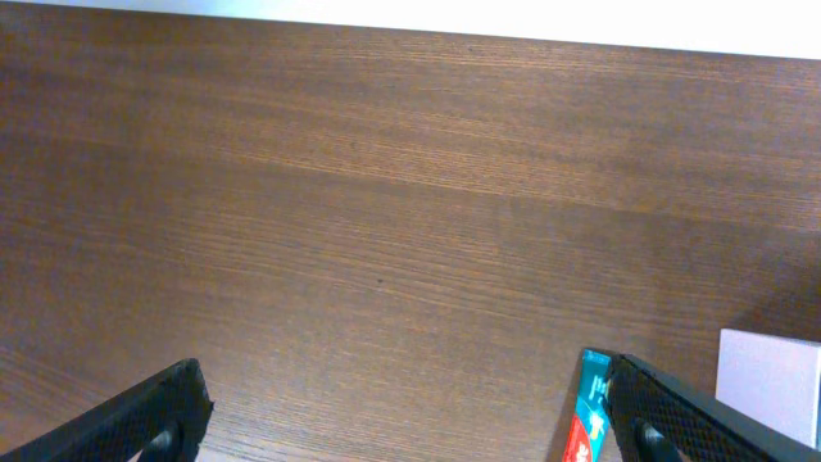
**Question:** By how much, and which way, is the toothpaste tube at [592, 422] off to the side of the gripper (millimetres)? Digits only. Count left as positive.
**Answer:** -141

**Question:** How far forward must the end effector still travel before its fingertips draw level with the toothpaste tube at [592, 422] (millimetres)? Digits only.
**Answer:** 154

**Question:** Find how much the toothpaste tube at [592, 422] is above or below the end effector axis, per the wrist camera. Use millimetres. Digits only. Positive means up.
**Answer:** -204

